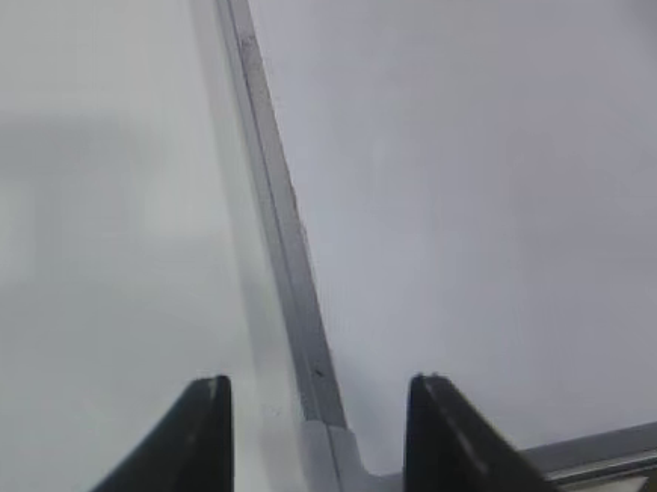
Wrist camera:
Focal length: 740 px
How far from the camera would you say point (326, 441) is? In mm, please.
332 mm.
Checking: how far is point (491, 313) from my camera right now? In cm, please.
36.9 cm.
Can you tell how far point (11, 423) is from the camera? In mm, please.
336 mm.
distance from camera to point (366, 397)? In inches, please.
13.6 in.
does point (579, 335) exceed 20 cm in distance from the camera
Yes.
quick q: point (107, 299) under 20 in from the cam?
Yes.
